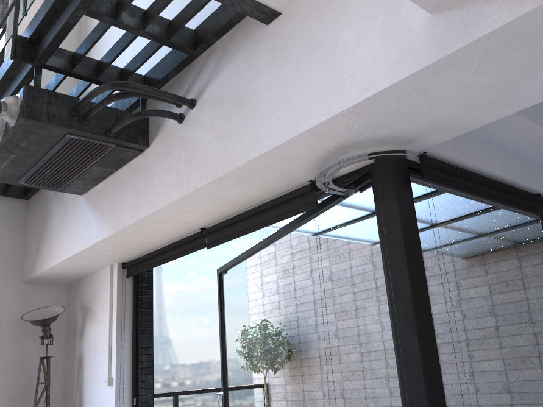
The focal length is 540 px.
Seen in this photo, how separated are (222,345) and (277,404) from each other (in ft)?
3.63

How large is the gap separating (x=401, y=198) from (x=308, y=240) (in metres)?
0.90

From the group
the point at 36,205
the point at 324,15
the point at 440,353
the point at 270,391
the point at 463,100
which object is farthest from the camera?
the point at 36,205

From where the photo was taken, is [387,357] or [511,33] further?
[387,357]

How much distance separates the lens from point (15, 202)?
4.86 m

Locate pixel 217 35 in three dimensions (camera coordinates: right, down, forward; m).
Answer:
(-0.28, -0.86, 2.79)

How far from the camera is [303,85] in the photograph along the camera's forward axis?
2250 mm

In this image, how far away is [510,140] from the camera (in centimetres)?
292

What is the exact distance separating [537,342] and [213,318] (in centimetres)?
4023

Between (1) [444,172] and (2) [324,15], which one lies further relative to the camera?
(1) [444,172]

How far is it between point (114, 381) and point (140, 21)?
8.55ft

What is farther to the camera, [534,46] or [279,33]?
[279,33]

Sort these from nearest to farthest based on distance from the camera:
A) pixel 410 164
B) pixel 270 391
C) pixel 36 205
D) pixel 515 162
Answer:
pixel 410 164, pixel 515 162, pixel 270 391, pixel 36 205

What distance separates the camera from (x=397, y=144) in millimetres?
2400

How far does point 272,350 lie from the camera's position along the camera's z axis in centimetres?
360

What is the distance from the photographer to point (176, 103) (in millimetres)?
2996

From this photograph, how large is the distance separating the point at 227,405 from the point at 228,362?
1.08ft

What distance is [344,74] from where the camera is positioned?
2.07 meters

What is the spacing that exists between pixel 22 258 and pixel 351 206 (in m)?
3.28

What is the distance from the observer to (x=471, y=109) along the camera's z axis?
2118 mm

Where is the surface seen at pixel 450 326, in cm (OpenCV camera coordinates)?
(83, 57, 248)

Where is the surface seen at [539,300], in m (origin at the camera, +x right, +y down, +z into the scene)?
(1.58, 0.58, 3.17)

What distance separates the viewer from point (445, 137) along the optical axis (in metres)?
2.36
